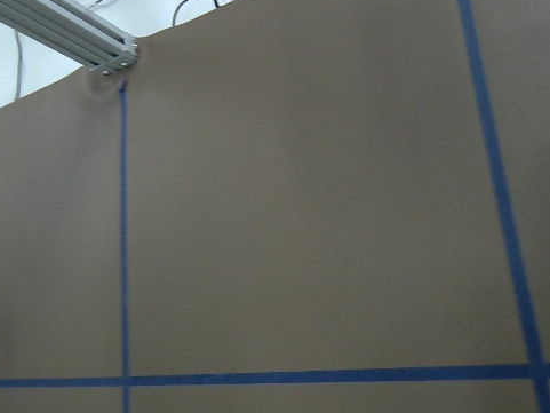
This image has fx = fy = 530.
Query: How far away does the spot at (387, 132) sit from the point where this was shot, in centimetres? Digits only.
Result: 46
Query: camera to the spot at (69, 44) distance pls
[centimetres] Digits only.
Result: 59
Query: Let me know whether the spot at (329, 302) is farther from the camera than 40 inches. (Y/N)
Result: N
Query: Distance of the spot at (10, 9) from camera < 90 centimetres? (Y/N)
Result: Y
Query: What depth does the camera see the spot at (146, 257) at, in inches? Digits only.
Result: 23
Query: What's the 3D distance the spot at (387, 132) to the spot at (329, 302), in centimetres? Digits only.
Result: 16
